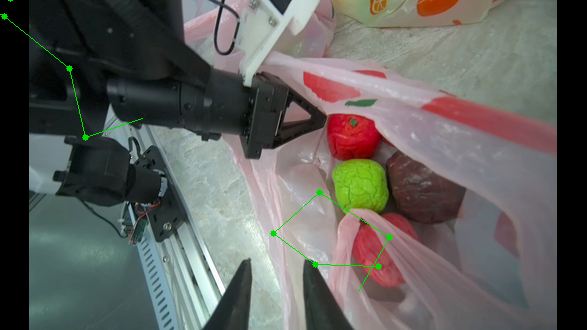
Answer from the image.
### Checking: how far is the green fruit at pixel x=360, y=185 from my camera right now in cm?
~19.8 cm

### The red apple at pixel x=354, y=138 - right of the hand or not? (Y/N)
Y

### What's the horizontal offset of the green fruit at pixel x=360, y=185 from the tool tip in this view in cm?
8.2 cm right

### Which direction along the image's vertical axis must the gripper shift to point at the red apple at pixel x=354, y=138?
Up

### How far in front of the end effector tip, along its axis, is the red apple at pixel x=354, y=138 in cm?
~14.5 cm

